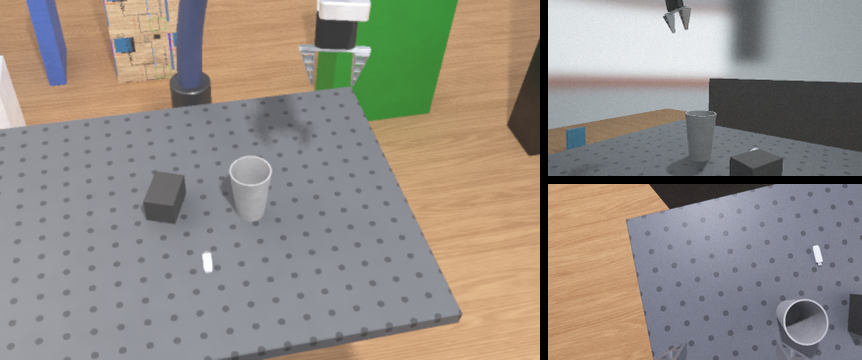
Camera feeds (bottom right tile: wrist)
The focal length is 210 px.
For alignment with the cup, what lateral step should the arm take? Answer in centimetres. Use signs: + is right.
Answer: 14.2
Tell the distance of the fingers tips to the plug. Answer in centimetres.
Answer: 37.1
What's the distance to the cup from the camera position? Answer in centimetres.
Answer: 41.1
